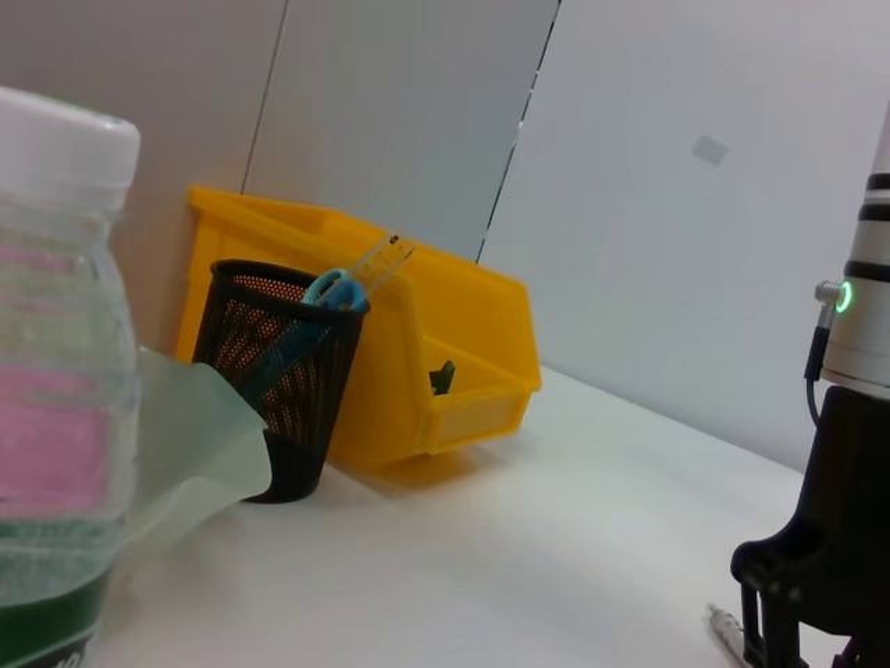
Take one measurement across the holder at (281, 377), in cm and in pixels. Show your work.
Physical size ~ 6.7 cm
Edge pixels: (210, 366), (342, 394)
Size in pixels = sqrt((342 - 210)**2 + (394 - 366)**2) = 135 px
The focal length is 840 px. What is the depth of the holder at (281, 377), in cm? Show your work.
Depth = focal length * physical size / size in pixels = 840 * 6.7 / 135 = 41.7 cm
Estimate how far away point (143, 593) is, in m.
0.33
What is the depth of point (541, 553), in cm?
46.9
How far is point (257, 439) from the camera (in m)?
0.35
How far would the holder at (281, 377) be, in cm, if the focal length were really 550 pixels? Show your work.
Depth = focal length * physical size / size in pixels = 550 * 6.7 / 135 = 27.3 cm
